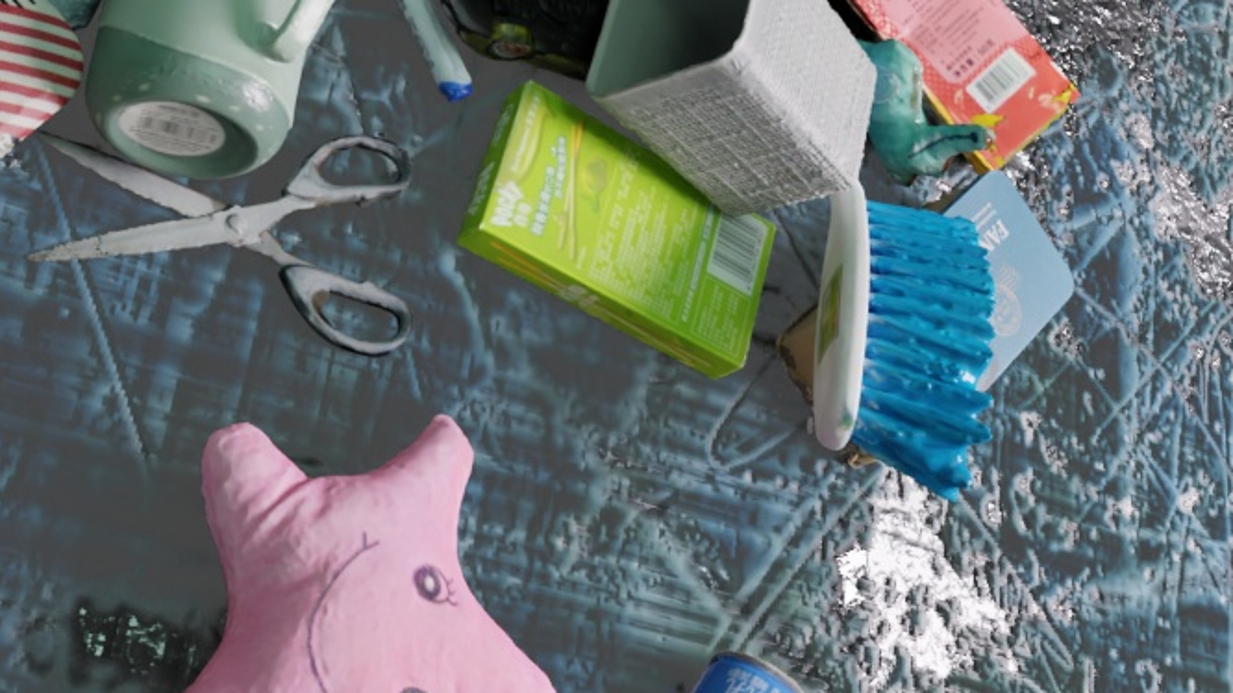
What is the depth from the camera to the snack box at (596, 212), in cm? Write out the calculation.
Opposite edges: (485, 153), (761, 301)
Real size parallel to the image plane: about 15.2 cm
Size in the image = sqrt((761 - 485)^2 + (301 - 153)^2) = 313 px
Focal length: about 1700 px
Distance = focal length * real size / size in the image = 1700 * 15.2 / 313 = 82.6 cm
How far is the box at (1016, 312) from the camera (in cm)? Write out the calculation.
Opposite edges: (788, 372), (1036, 217)
Real size parallel to the image plane: about 15.6 cm
Size in the image = sqrt((1036 - 788)^2 + (372 - 217)^2) = 292 px
Distance = focal length * real size / size in the image = 1700 * 15.6 / 292 = 90.8 cm
